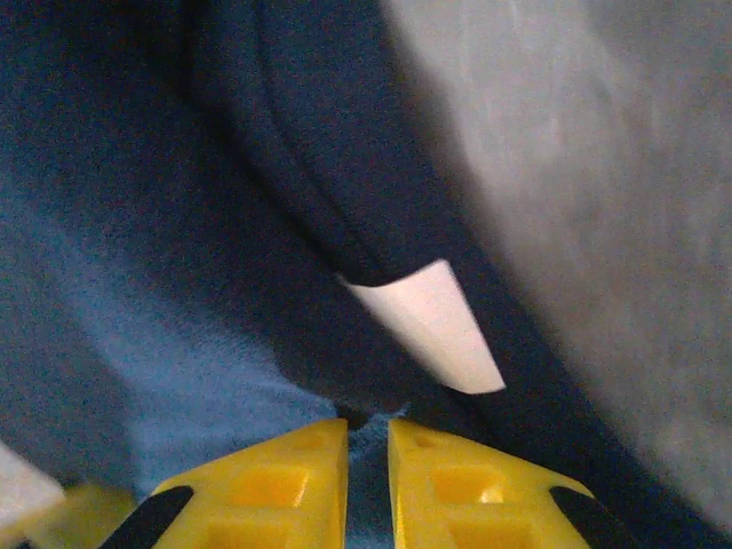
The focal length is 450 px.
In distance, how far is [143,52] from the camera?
85 mm

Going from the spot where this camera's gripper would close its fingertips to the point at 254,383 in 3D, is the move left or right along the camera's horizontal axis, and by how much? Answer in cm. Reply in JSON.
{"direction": "left", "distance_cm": 2.7}

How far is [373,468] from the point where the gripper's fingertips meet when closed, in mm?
10

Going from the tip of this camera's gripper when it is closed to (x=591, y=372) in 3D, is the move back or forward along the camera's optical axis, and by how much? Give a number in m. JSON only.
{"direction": "back", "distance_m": 0.020}

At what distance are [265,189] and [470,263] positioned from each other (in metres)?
0.041

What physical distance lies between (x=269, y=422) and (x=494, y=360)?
0.061 m

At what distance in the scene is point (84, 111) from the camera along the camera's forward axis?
8.5cm

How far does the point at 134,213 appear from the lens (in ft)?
0.294

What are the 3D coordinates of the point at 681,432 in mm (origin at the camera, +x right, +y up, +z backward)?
(49, -25, -69)

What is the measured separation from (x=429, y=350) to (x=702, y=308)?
43 mm

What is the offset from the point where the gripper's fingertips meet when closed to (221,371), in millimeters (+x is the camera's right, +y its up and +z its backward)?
(-35, 12, -9)

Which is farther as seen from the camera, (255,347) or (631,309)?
(255,347)

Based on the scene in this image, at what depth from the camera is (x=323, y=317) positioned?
0.089 metres

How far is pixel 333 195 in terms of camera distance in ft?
0.262

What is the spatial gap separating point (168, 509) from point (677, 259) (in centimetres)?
7.6

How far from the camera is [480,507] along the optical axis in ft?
0.194

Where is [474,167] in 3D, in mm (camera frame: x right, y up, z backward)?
(16, 16, -70)

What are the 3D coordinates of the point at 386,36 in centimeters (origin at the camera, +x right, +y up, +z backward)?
(0.2, 3.7, -6.9)

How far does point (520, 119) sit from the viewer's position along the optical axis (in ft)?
0.210

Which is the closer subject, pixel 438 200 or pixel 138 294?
pixel 438 200

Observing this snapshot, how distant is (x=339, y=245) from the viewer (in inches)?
3.30

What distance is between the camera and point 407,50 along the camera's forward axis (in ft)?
0.224

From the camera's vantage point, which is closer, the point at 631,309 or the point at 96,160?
the point at 631,309

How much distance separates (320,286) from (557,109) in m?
0.051
